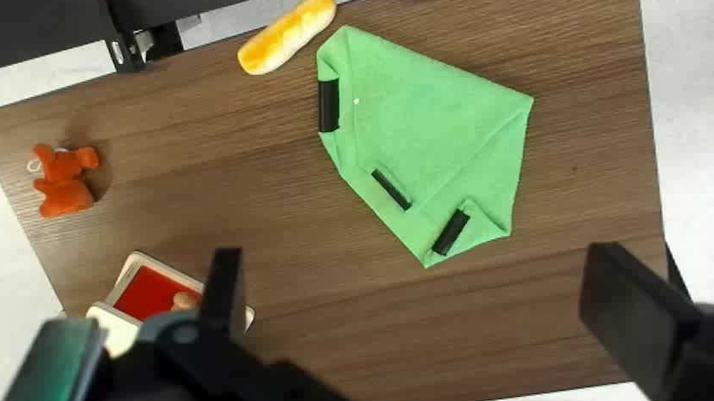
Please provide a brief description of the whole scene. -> A wooden surface is seen from above, with a partly folded cloth bearing dark strips lying on it. A small plush toy, an elongated bread-like item and a light-framed object with a red interior are also on the surface. Dark parts of robotic or gripping equipment appear around the edges of the view.
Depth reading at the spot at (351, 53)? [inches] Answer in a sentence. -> I'd say 22.0 inches.
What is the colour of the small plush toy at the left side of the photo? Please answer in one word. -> Orange
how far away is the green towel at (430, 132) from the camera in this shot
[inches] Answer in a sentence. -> The camera is 22.7 inches from the green towel at (430, 132).
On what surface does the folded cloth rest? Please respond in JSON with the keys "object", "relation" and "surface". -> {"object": "folded cloth", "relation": "on", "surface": "wooden tabletop"}
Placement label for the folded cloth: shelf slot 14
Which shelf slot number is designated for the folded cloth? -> Shelf slot 14
